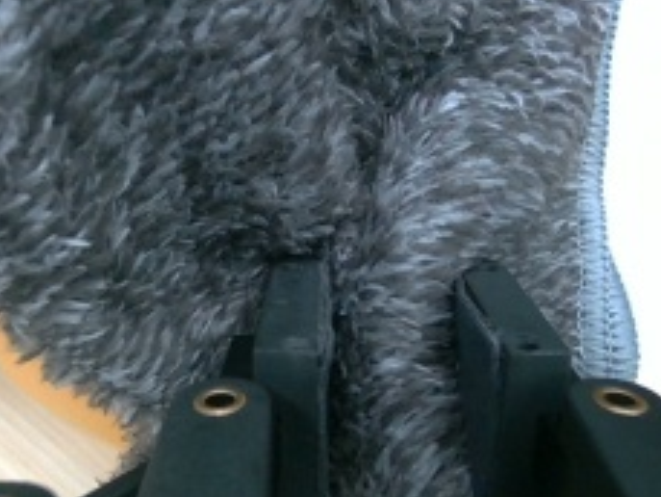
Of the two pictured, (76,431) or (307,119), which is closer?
(307,119)

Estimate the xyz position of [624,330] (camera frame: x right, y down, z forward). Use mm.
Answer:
(59, 16, 124)

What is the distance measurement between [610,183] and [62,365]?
249mm

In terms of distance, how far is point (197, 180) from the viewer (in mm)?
93

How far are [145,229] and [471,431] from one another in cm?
5.4

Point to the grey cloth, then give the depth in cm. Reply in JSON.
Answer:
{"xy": [197, 117], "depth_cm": 9.1}

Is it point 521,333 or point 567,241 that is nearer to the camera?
point 521,333

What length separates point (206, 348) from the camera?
0.095m

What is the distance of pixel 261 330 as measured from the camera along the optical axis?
3.18 inches

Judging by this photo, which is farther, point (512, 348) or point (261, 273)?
point (261, 273)

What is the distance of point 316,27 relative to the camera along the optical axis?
94mm

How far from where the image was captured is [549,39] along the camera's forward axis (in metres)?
0.103

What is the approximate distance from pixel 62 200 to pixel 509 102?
0.226ft

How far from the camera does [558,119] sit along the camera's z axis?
0.104m

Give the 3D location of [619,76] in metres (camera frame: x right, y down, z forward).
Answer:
(0.138, -0.082, 0.301)

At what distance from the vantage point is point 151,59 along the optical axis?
3.41 inches

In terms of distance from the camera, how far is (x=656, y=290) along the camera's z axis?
252 millimetres

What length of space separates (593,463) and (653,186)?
0.812 feet
